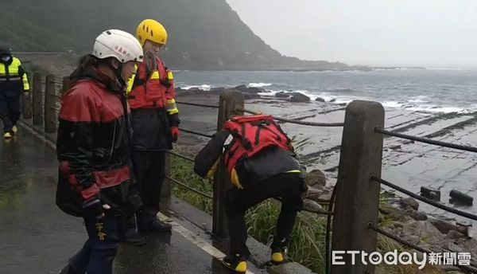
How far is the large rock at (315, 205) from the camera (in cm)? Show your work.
Edge pixels: (303, 204), (324, 209)
Physical span ≈ 32.3 cm
Span in pixels = √((324 - 303)² + (209 - 204)²) = 22 px
Focal length ≈ 480 px
Distance = focal length × physical span / span in pixels = 480 × 32.3 / 22 = 704.7 cm
